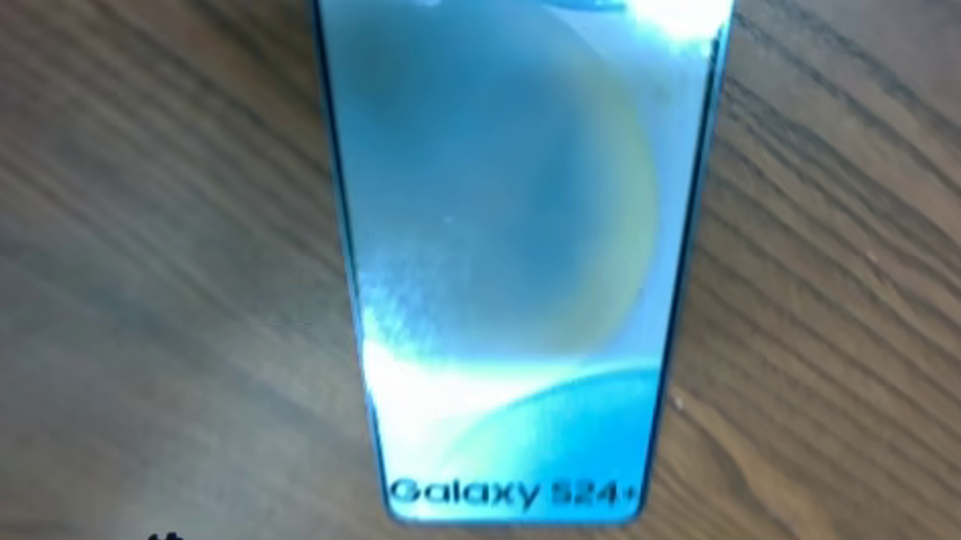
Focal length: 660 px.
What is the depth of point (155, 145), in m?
0.14
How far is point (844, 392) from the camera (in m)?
0.18
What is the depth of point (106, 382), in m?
0.18
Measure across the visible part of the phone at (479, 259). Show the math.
Real size ≈ 7.5 cm
Opposite edges: (347, 259), (684, 259)
Apparent size = 684 − 347 = 337 px
